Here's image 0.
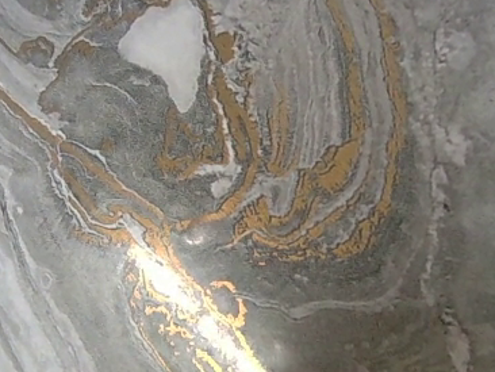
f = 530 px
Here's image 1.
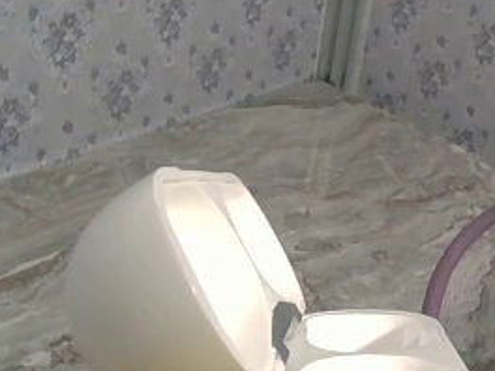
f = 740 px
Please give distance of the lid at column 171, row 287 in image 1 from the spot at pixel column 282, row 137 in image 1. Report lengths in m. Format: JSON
{"answer_m": 0.690}
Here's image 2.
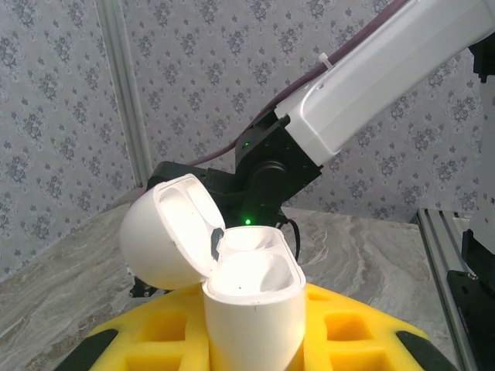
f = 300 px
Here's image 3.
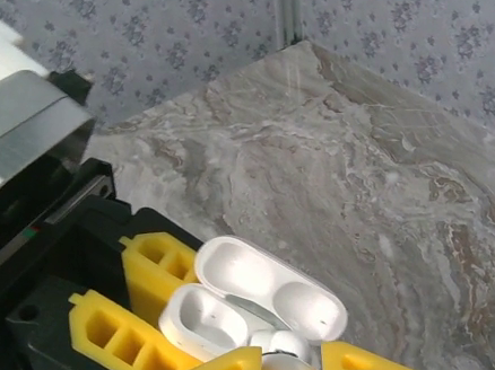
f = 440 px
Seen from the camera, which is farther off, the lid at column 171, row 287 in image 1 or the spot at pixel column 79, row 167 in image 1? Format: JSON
{"answer": "spot at pixel column 79, row 167 in image 1"}
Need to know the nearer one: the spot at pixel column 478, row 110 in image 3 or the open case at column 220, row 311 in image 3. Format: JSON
{"answer": "open case at column 220, row 311 in image 3"}
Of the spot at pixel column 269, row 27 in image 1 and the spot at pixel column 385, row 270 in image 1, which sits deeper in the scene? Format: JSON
{"answer": "spot at pixel column 269, row 27 in image 1"}
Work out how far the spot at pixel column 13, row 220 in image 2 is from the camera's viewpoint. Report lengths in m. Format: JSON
{"answer_m": 0.559}
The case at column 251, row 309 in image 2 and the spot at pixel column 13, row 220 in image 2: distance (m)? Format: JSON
{"answer_m": 0.673}
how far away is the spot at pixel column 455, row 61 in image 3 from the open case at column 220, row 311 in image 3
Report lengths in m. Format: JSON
{"answer_m": 0.588}
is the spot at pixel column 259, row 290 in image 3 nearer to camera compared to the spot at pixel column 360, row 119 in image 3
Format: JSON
{"answer": true}
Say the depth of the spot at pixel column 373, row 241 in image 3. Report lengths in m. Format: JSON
{"answer_m": 0.479}
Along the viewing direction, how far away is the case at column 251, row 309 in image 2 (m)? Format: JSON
{"answer_m": 0.053}
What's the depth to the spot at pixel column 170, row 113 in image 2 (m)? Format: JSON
{"answer_m": 0.789}
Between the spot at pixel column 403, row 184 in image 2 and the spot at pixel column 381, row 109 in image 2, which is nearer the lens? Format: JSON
{"answer": "spot at pixel column 381, row 109 in image 2"}
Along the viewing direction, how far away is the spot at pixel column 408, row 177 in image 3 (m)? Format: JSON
{"answer_m": 0.545}
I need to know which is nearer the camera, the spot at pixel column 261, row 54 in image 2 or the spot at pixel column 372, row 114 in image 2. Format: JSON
{"answer": "spot at pixel column 372, row 114 in image 2"}
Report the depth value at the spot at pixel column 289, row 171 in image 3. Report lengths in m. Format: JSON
{"answer_m": 0.579}
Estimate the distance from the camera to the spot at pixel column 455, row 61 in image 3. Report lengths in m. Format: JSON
{"answer_m": 0.609}
